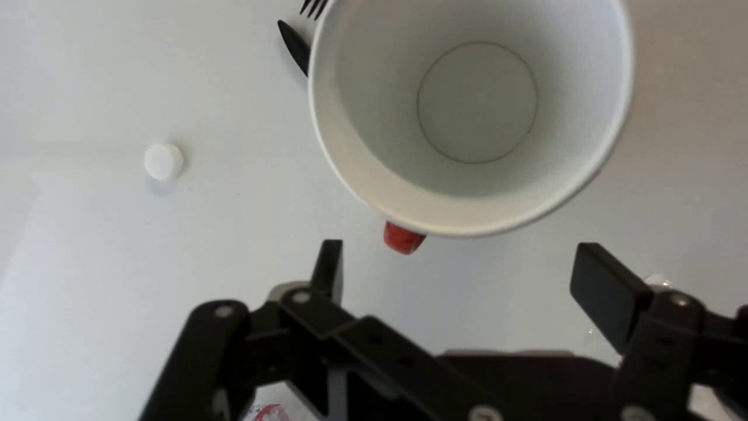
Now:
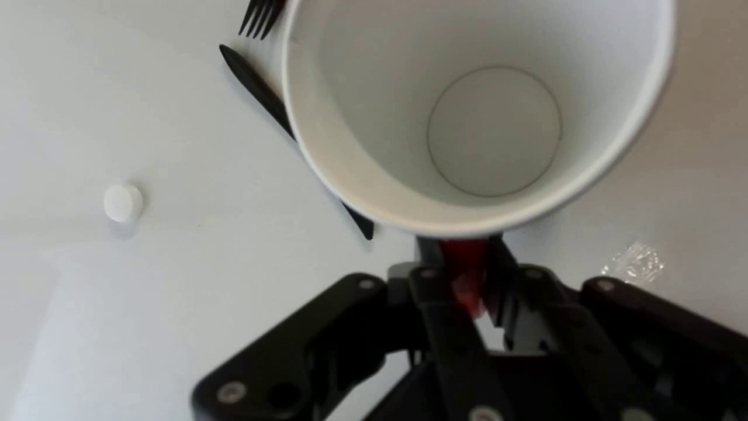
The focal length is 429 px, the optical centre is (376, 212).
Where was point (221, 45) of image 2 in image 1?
[279, 21]
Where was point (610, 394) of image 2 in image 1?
on the gripper
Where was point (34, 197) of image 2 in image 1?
[70, 142]
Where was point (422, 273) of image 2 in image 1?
on the gripper
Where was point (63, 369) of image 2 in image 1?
[91, 308]
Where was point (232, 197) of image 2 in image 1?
[273, 170]
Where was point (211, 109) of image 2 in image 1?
[261, 82]
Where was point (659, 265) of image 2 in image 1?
hidden
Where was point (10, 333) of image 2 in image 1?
[39, 269]
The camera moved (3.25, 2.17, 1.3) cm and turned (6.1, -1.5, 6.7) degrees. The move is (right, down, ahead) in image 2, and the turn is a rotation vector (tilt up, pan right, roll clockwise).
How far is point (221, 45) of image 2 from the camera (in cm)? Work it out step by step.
Same point in image 1: (279, 21)
Lens distortion: small
Without the rotation = (279, 21) rotated by (-6.1, 1.5, -6.7) degrees = (276, 86)
Shift in x = 276 - 221 = 55 px
Pixels from centre = 276 - 376 = -100 px
Depth = (focal length * move right - pixels from centre * move ahead) / shift = (429 * 3.25 - (-100) * 1.3) / 55 = (1394.25 - (-130)) / 55 = 1524.25 / 55 = 27.7 cm
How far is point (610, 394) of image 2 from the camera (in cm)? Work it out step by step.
Same point in image 1: it moves with the camera, so can't triangulate
Depth by eye: about 7.4 cm
